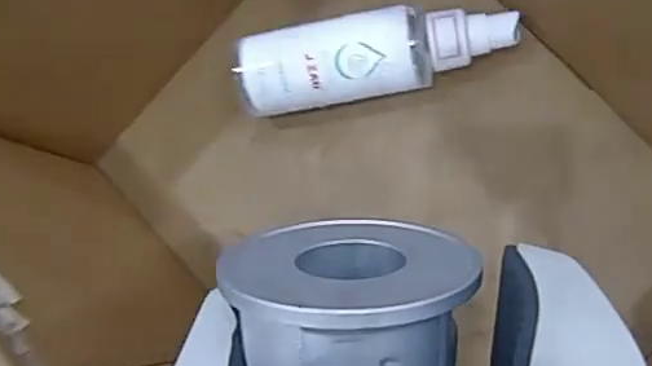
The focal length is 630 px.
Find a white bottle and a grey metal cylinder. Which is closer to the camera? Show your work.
White bottle: pixel (386, 51), depth ~ 29.3 cm
Grey metal cylinder: pixel (346, 307), depth ~ 9.8 cm
Depths: 9.8 < 29.3
Closer to the camera: grey metal cylinder
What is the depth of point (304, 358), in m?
0.102
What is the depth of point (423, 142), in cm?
33.0
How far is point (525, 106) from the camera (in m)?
0.319
